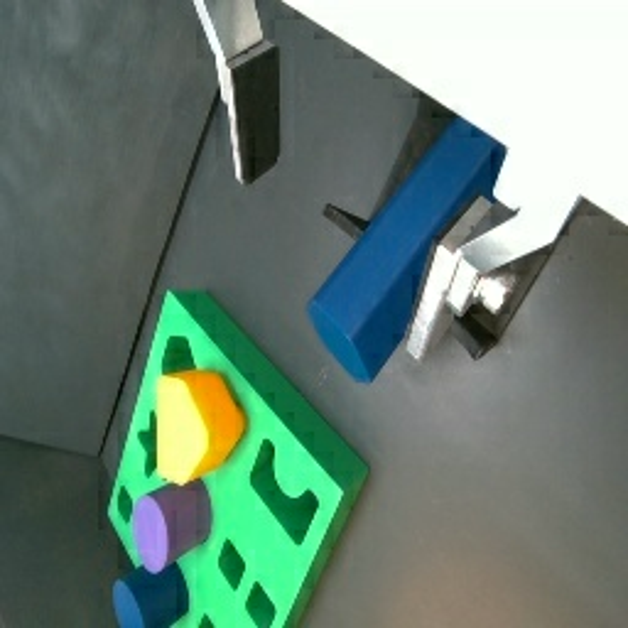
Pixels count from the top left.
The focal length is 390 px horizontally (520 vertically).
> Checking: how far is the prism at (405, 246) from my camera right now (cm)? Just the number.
20.1
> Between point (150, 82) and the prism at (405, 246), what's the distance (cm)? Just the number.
32.0
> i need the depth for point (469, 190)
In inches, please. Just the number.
8.4
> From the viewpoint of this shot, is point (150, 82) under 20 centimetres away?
No
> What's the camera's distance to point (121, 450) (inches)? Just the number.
20.4
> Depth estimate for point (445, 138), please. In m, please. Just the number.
0.222
